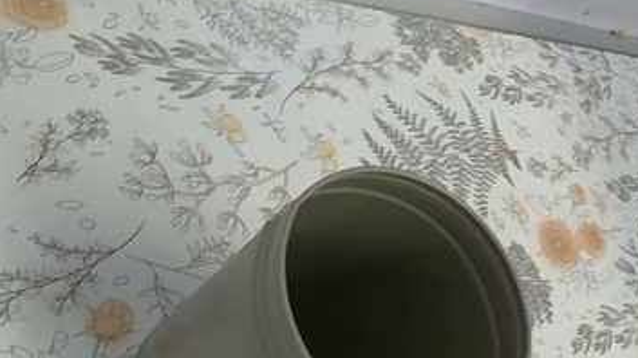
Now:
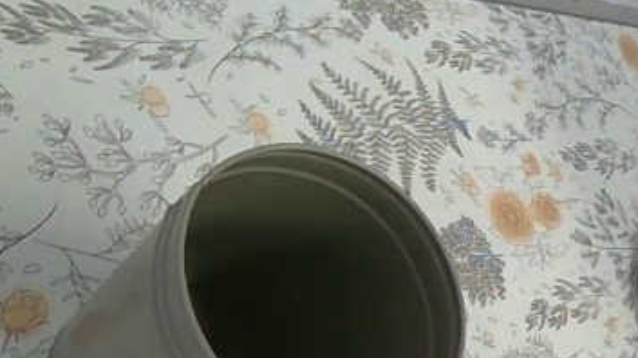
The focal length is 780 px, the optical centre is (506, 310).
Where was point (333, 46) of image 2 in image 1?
[394, 79]
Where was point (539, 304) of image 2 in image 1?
[584, 329]
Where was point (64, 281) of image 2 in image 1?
[148, 293]
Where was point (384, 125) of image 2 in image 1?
[440, 154]
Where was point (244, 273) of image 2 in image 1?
[319, 289]
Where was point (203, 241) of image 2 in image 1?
[288, 256]
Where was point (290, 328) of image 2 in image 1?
[358, 341]
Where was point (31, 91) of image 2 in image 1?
[124, 117]
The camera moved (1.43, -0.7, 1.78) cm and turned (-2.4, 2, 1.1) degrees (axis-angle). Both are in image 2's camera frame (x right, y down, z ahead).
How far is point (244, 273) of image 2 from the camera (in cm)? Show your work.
In image 1: (319, 289)
Lens distortion: small
With the camera's turn undone = (319, 289) rotated by (2.4, -2, -1.1) degrees = (289, 260)
Disparity in x = 289 - 244 = 45 px
Pixels from centre = 289 - 506 = -217 px
Depth = (focal length * move right - pixels from centre * move ahead) / disparity = (780 * 1.43 - (-217) * 1.78) / 45 = (1115.4 - (-386.26)) / 45 = 1501.66 / 45 = 33.4 cm
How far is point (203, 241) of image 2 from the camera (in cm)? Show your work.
In image 1: (288, 256)
Lens distortion: small
With the camera's turn undone = (288, 256) rotated by (2.4, -2, -1.1) degrees = (256, 227)
Disparity in x = 256 - 203 = 53 px
Pixels from centre = 256 - 506 = -250 px
Depth = (focal length * move right - pixels from centre * move ahead) / disparity = (780 * 1.43 - (-250) * 1.78) / 53 = (1115.4 - (-445)) / 53 = 1560.4 / 53 = 29.4 cm
